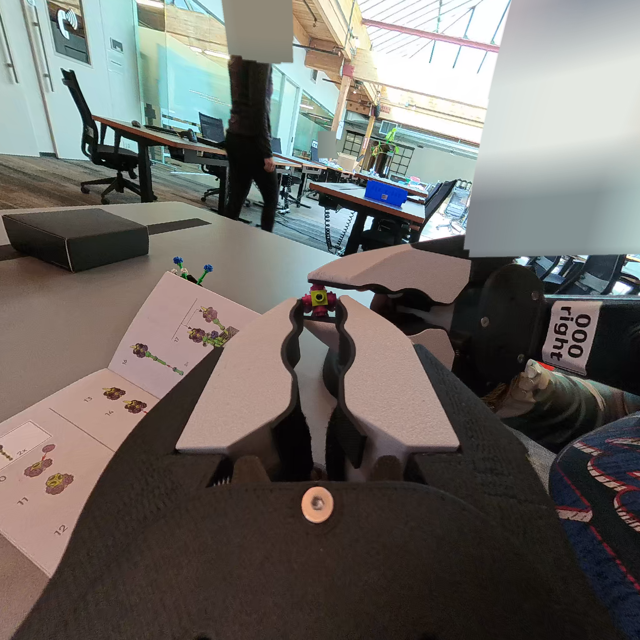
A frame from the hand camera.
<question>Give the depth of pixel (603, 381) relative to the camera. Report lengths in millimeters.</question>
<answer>130 millimeters</answer>
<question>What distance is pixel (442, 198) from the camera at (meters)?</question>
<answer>1.889 meters</answer>
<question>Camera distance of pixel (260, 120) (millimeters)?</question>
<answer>1949 millimeters</answer>
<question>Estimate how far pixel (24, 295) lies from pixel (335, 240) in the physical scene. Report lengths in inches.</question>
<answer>138.3 inches</answer>
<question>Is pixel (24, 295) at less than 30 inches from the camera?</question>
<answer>Yes</answer>
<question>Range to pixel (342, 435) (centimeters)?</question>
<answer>7.6 centimeters</answer>
